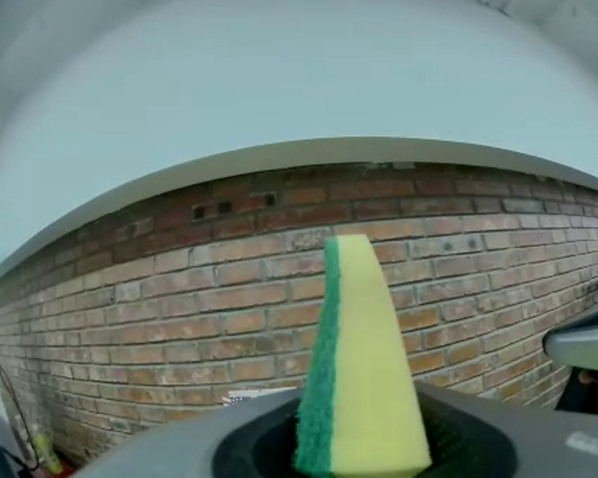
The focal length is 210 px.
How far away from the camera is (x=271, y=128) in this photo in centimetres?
43.6

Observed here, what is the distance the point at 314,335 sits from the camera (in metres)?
0.454

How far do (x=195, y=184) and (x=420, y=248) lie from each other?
62.3cm

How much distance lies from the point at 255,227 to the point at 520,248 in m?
0.791

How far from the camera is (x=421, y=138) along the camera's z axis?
40.0 centimetres

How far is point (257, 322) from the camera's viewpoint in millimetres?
479

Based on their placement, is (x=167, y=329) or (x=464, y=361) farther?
(x=167, y=329)

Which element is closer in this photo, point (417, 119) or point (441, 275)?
point (417, 119)

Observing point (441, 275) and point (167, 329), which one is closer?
point (441, 275)

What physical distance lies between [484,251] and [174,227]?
860mm

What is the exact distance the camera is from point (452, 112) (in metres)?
0.414

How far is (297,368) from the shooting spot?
1.437 feet

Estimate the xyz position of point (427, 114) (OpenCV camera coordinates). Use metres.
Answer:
(0.277, -0.307, 0.415)

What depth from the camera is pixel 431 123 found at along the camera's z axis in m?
0.408

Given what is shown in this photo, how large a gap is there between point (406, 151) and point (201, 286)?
0.590 meters

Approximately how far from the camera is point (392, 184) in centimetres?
52.6

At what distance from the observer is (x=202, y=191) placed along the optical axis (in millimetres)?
582

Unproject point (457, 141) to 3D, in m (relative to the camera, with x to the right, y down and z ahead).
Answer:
(0.346, -0.247, 0.392)

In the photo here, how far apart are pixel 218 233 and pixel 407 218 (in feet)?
1.589

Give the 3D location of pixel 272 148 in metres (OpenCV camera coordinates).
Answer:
(-0.058, -0.187, 0.443)

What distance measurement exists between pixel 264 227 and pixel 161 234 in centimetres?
29.9
